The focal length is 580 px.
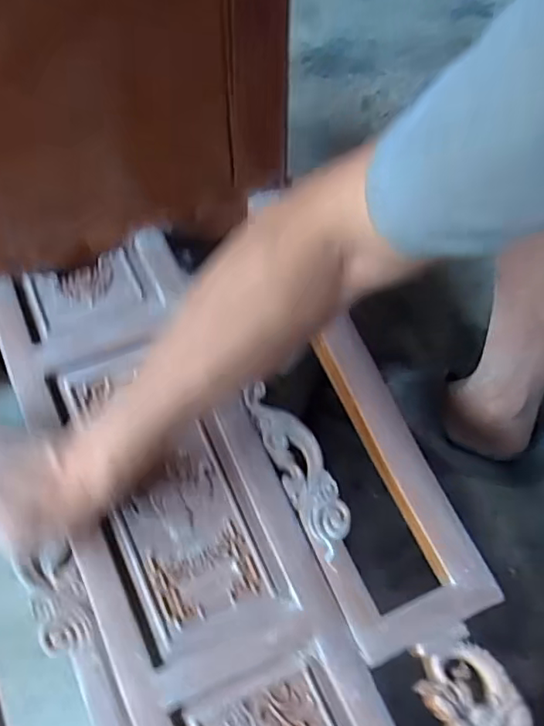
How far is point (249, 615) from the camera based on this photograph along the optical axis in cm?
42.5

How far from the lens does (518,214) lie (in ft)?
0.876

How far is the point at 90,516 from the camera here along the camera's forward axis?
16.02 inches

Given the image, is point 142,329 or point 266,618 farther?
point 142,329

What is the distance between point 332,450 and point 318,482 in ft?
0.628

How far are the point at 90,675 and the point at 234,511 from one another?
0.538ft

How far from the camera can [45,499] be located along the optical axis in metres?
0.391

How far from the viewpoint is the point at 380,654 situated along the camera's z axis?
0.411 metres

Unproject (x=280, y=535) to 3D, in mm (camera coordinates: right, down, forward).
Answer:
(7, 148, 457)

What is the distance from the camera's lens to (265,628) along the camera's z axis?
16.54 inches

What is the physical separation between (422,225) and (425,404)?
14.37 inches

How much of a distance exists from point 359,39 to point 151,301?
0.823 metres

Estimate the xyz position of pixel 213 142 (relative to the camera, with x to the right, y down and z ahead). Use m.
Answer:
(-0.056, -0.199, 0.610)

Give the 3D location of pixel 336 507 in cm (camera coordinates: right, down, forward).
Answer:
(5.4, 12.7, 46.9)

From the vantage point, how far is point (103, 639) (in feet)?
1.335

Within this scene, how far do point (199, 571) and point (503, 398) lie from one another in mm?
344

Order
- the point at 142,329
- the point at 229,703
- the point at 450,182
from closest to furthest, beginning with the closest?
1. the point at 450,182
2. the point at 229,703
3. the point at 142,329

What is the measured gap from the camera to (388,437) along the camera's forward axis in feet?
1.650

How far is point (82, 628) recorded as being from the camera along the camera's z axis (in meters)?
0.411

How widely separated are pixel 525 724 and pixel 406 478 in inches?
8.13

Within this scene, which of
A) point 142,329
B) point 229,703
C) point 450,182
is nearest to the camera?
point 450,182
